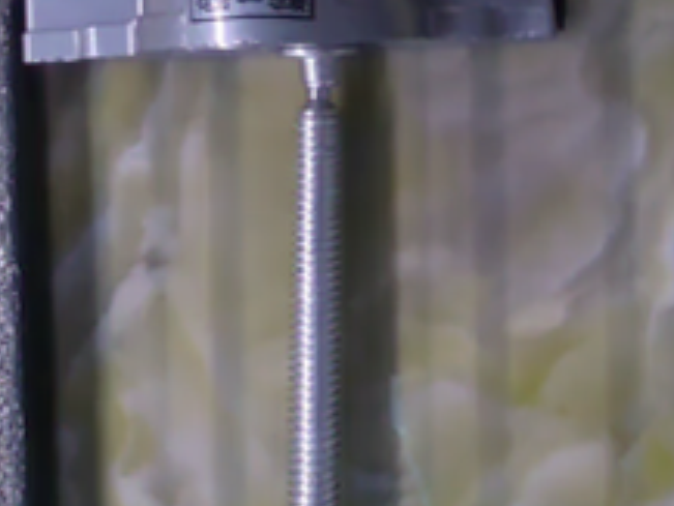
I'm wondering how far the point at (51, 367) is from the point at (107, 414).
Options: 2 centimetres | 1 centimetre
2 centimetres
What is the distance between the camera and the point at (51, 367)?
Options: 25 centimetres | 42 centimetres | 71 centimetres | 118 centimetres
42 centimetres
The point at (48, 159) is less than 70 centimetres from camera, true?
Options: Yes | No
Yes
What's the distance between the point at (324, 495) and the point at (48, 159)?
Options: 25 centimetres | 13 centimetres | 50 centimetres
13 centimetres
Tell me how far it is between the point at (507, 370) and the point at (541, 181).
Options: 6 centimetres | 2 centimetres | 3 centimetres | 10 centimetres
6 centimetres
The point at (541, 181) is how far from the camera?
Options: 41 centimetres | 26 centimetres | 98 centimetres | 63 centimetres
41 centimetres
Give the depth of the point at (324, 495) relative to the camera.
Options: 69 centimetres | 41 centimetres
41 centimetres
